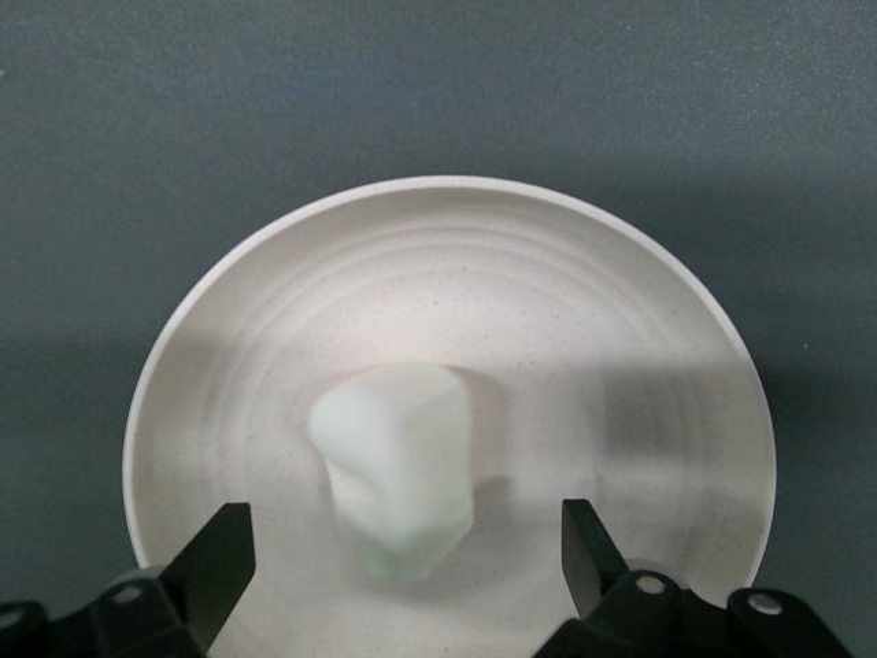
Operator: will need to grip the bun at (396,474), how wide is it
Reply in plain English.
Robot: 51 mm wide.
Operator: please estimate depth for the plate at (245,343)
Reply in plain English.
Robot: Maybe 168 mm.
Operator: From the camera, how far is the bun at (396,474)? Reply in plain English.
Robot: Roughly 183 mm.
